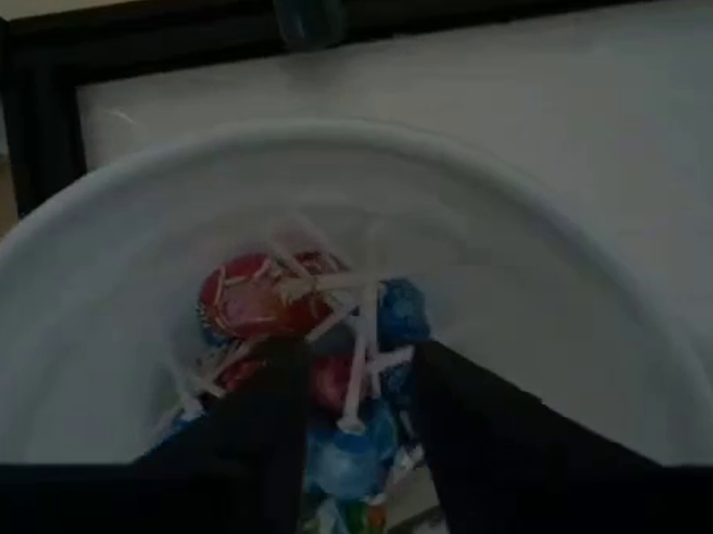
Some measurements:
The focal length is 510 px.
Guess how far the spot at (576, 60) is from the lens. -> 0.21 m
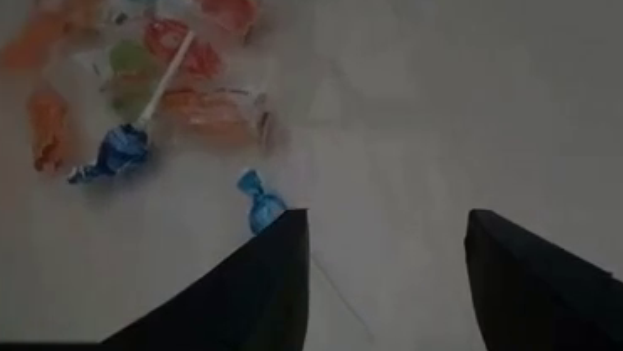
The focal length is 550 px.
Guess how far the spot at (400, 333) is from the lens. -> 0.22 m
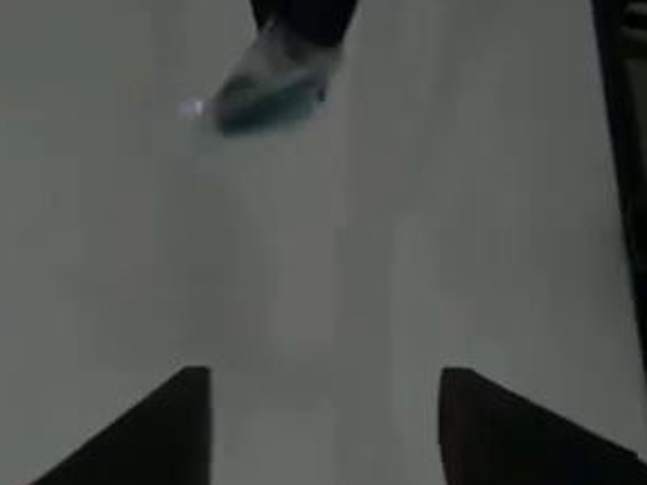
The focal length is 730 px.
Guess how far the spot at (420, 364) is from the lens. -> 0.36 m
